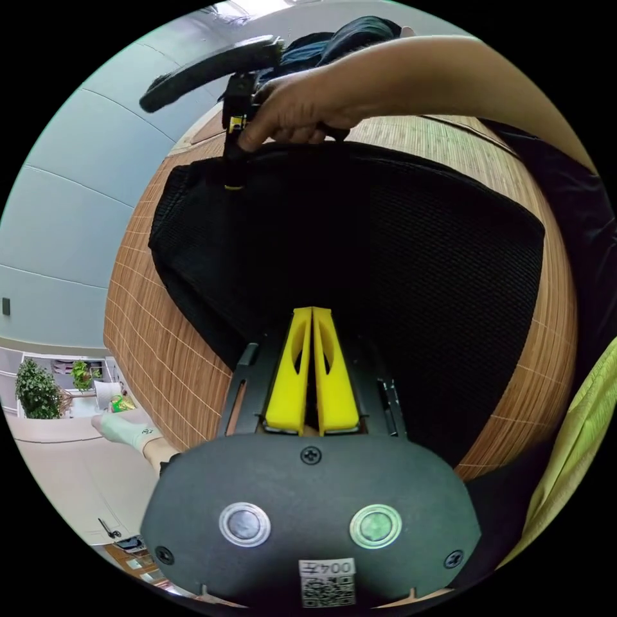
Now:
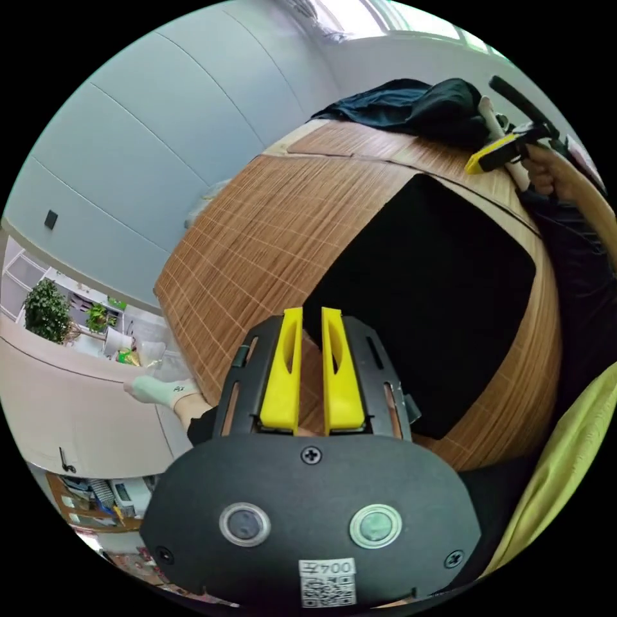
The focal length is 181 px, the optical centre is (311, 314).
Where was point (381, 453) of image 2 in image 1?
on the gripper
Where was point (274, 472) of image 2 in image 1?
on the gripper
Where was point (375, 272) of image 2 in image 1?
[266, 267]
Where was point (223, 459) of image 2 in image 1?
on the gripper
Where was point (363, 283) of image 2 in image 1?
[252, 291]
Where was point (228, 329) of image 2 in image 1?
[161, 373]
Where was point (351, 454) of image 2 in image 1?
on the gripper
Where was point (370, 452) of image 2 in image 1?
on the gripper
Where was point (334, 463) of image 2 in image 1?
on the gripper
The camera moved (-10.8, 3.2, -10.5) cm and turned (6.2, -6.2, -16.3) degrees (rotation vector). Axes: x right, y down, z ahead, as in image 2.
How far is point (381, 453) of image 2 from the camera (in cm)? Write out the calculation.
Same point in image 1: it moves with the camera, so can't triangulate
Depth: about 4.4 cm
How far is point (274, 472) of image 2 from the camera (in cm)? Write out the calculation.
Same point in image 1: it moves with the camera, so can't triangulate
Depth: about 4.0 cm
